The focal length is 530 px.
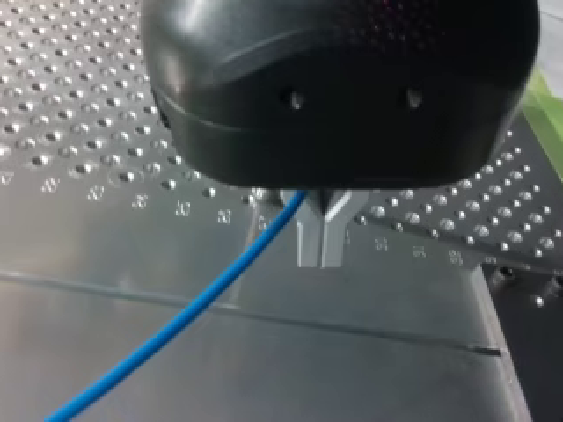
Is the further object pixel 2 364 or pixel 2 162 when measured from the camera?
pixel 2 162

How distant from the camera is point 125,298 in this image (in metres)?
0.210

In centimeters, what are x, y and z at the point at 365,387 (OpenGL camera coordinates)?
(3.2, -6.9, -20.6)

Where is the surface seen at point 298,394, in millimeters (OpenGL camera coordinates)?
(6, -68, -197)

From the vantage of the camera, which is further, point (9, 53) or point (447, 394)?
point (9, 53)

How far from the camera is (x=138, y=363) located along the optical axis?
0.616 feet

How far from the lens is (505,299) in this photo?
0.830 feet

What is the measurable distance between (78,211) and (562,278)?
0.769ft

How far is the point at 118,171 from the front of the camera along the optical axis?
26.2 cm

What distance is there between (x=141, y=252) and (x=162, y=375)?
0.059m

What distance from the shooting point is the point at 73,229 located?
229 mm

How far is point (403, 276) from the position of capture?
0.836 feet

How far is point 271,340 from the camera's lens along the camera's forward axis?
0.212 m

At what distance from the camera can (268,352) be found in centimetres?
20.7

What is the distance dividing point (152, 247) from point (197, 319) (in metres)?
0.042

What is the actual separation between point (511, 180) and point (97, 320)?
0.263 m

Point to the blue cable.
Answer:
(185,317)

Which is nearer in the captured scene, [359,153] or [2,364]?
[359,153]
